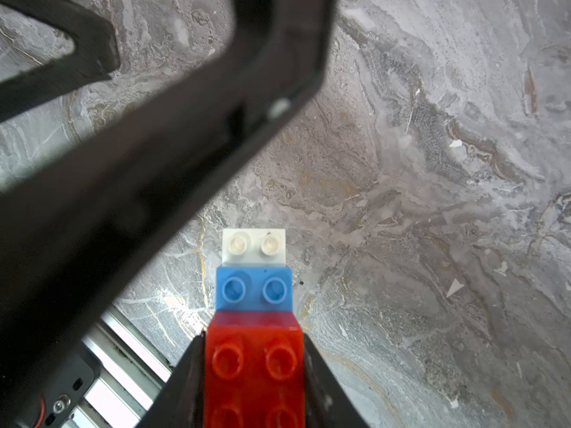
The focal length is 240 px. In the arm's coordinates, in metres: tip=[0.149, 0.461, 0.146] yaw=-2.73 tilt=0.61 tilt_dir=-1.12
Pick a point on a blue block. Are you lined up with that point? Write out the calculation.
Blue block: at (254, 288)
Where the gripper would land, going straight down: (254, 347)
Gap right in the image ≈ 0.000 m
Gap up in the image ≈ 0.022 m
Image right, in the arm's axes = (cos(yaw), sin(yaw)) = (cos(-2.73), sin(-2.73)) = (-0.916, -0.400)
Image up, in the arm's axes = (-sin(yaw), cos(yaw)) = (0.400, -0.916)
Move = gap right × image right + gap up × image up = 0.000 × (-0.916, -0.400) + 0.022 × (0.400, -0.916) = (0.009, -0.020) m
Goal = tip + move = (0.149, 0.461) + (0.009, -0.020) = (0.158, 0.441) m
Distance to move = √(0.009² + (-0.020)²) = 0.022 m
Lined up (within 0.02 m)? 0.022 ≥ 0.02, so no
